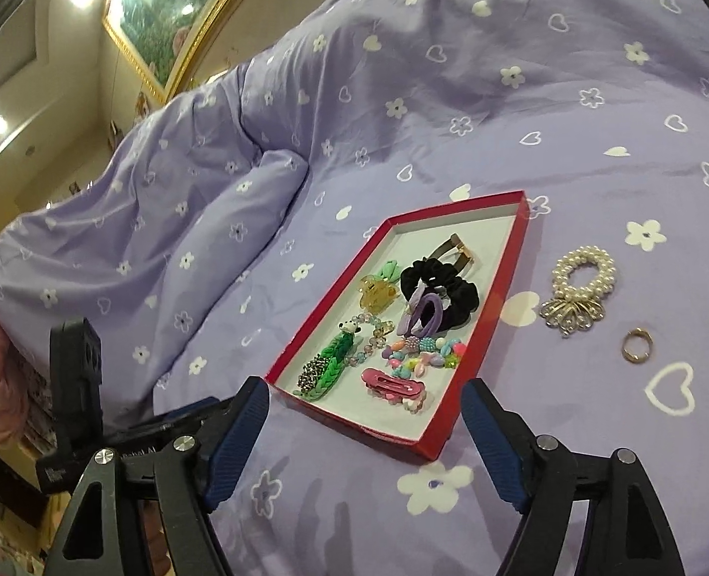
**I'd like the distance from the camera to pixel (576, 78). No need to be exact. Tell me briefly.**
Pixel (576, 78) appears at a camera distance of 308 mm.

**Pixel (579, 520) and pixel (384, 369): distance? No need to be exact. Tell me briefly.**
As the crow flies, pixel (579, 520) to pixel (384, 369) is 197 mm.

**What is the Euclidean distance between pixel (459, 111) and pixel (576, 78)? No need to be exact. Tell me briefly.**
As the crow flies, pixel (459, 111) to pixel (576, 78) is 229 mm.

**What is the distance between the camera and pixel (459, 111)? No need to be exact. Tell me briefly.**
From the viewpoint of this photo, pixel (459, 111) is 465 mm away.

**Pick the farther one: pixel (502, 372) or pixel (384, 369). Tell me briefly.**
From the camera's viewpoint, the farther of pixel (502, 372) and pixel (384, 369) is pixel (384, 369).

**Please report the distance between the lens and pixel (579, 520). No need to be exact. Tell me briefly.**
Looking through the camera, pixel (579, 520) is about 84 mm away.

**How far does the camera sit from pixel (253, 322)? No need to be exact. Tell me briefly.**
The z-distance from the camera to pixel (253, 322) is 499 mm.

